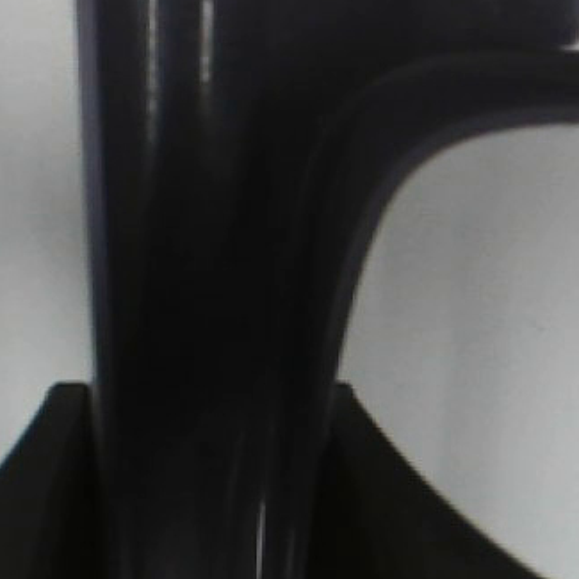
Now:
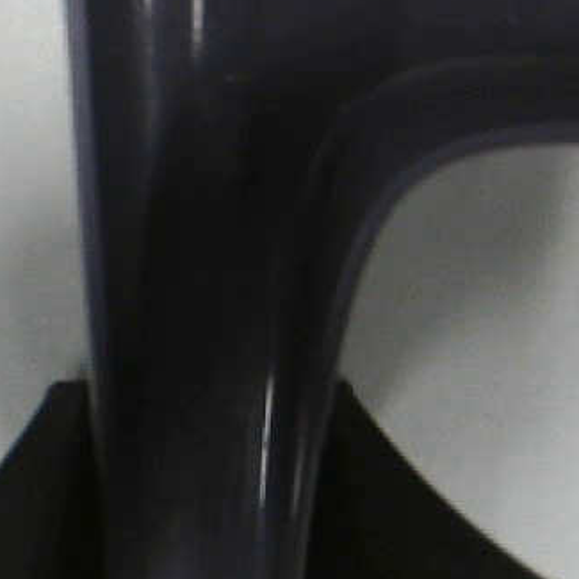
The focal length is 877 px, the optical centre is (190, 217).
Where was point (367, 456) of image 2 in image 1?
on the gripper
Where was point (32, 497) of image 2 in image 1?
on the gripper
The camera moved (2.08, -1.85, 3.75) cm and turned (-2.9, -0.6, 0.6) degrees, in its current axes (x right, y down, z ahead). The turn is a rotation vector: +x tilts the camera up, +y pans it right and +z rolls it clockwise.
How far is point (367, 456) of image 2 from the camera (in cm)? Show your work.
Same point in image 1: it moves with the camera, so can't triangulate
Depth ~ 9.6 cm
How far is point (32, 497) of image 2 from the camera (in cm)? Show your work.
Same point in image 1: it moves with the camera, so can't triangulate
Depth ~ 8.8 cm
